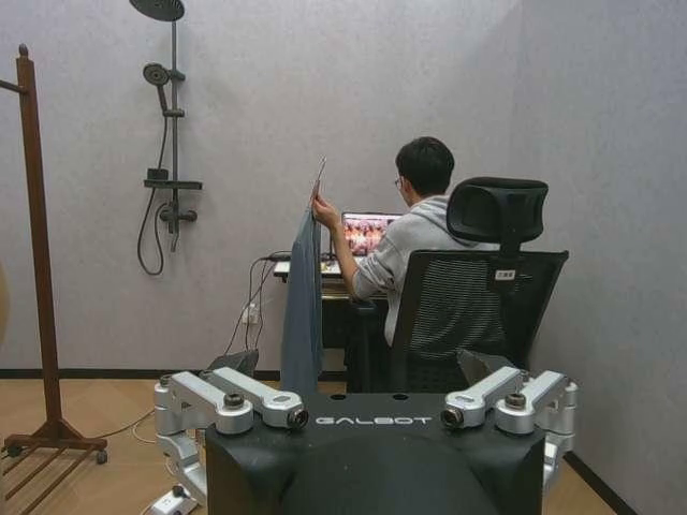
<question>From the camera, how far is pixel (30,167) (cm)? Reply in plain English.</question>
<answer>About 147 centimeters from the camera.</answer>
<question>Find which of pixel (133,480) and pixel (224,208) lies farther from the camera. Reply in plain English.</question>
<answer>Pixel (224,208), I'd say.</answer>
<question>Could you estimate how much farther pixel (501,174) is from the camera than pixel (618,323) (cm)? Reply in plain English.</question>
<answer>By about 83 centimeters.</answer>
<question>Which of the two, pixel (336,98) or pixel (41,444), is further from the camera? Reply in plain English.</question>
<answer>It's pixel (336,98).</answer>
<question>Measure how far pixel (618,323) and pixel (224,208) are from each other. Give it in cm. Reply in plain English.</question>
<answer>Looks like 190 centimeters.</answer>
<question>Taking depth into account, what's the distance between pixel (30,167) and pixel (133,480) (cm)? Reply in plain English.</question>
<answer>Roughly 122 centimeters in a straight line.</answer>
